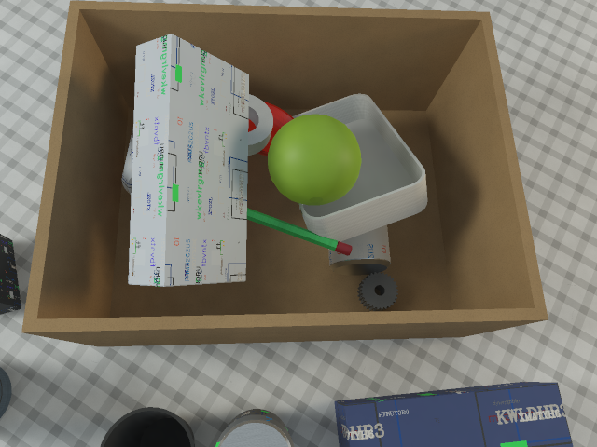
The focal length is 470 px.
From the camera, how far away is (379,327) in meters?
0.390

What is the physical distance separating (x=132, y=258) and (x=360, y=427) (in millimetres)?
256

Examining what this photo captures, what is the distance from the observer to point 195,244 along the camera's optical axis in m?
0.358

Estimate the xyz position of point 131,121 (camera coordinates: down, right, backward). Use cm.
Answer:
(-12.7, -20.6, -58.7)

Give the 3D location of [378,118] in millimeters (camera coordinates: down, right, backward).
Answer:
(-114, 87, -515)

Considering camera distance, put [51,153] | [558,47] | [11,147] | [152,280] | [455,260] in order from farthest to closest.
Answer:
[558,47]
[11,147]
[455,260]
[51,153]
[152,280]

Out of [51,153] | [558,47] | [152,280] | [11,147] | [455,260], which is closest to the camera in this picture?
[152,280]

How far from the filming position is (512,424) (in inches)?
17.53

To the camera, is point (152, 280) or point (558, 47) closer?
point (152, 280)

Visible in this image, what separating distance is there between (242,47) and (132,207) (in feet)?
0.749

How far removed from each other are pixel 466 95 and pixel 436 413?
32.1 cm

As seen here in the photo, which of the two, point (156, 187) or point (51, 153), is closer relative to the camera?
point (156, 187)

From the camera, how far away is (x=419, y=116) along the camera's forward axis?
24.33 inches

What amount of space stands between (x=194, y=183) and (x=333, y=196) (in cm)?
11.8

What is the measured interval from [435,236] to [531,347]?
164mm

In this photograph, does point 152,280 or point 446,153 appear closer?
point 152,280

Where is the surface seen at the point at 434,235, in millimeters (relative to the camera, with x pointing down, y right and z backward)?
(14, 163, -568)

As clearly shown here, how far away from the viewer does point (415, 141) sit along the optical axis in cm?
60.6

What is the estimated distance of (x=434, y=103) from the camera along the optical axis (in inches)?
23.32

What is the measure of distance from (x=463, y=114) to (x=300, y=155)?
0.225 meters

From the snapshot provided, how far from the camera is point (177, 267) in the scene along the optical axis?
0.342m

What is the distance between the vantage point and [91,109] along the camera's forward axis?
18.26 inches

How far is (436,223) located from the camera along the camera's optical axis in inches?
22.57
